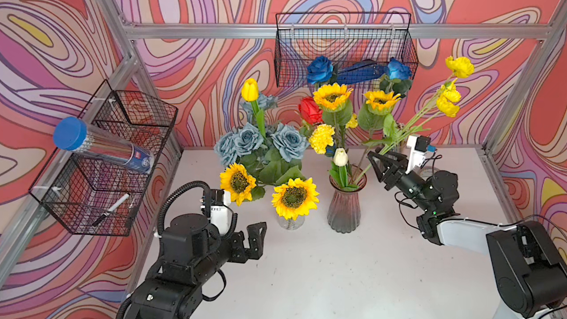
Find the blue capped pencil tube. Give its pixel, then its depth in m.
(77, 135), 0.624 m
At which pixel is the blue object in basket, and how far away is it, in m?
(358, 72), 0.920 m
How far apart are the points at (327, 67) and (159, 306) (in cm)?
58.2
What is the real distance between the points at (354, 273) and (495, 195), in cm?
57.2
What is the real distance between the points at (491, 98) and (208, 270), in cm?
104.5
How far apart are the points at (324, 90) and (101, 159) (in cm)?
50.2
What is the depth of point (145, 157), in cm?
78.1
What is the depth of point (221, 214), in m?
0.608
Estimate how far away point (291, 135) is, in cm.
75.1
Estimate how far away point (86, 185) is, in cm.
74.3
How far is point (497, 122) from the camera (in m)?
1.189
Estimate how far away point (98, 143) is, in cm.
67.9
